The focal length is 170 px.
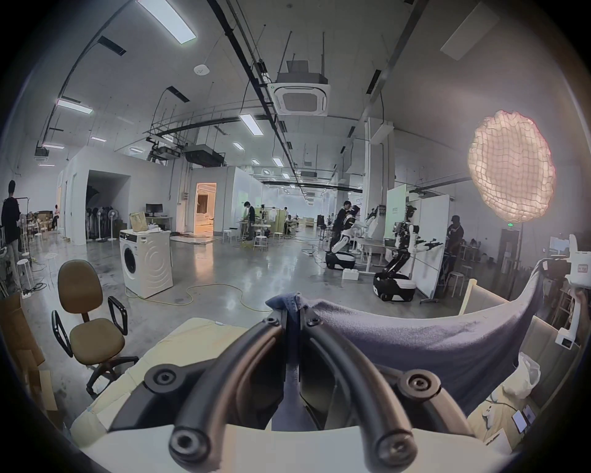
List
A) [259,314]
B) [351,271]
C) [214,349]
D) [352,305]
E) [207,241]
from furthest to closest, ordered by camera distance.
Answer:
[207,241], [351,271], [352,305], [259,314], [214,349]

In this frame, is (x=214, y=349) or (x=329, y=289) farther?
(x=329, y=289)

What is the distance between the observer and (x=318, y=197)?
24.339 feet

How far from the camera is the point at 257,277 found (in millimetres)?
3065

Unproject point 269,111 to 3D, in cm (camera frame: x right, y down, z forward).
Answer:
(-62.5, -294.8, 339.3)

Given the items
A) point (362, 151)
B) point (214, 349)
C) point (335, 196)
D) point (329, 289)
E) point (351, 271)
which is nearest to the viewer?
point (214, 349)

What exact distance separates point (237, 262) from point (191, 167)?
5.481 m

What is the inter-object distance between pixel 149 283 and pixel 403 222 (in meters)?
3.776

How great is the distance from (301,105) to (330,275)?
338.9cm

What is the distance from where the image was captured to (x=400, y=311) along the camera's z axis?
202.3 cm

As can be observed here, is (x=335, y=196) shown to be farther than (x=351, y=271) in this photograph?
Yes

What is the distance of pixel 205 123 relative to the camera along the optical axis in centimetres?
389.4

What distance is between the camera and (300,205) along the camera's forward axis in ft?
24.330

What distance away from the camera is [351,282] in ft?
10.530

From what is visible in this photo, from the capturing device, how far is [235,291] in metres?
2.387

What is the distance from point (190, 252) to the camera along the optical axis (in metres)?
4.136

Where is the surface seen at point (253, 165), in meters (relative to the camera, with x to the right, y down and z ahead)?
(-1.927, -3.285, 7.383)

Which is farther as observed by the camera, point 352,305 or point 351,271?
point 351,271

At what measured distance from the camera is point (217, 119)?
12.581ft

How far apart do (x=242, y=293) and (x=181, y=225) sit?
5.804 metres

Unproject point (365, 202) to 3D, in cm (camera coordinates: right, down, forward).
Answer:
(243.2, -120.2, 570.5)

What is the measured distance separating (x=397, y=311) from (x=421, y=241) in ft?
4.151

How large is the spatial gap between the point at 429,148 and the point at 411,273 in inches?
243.06
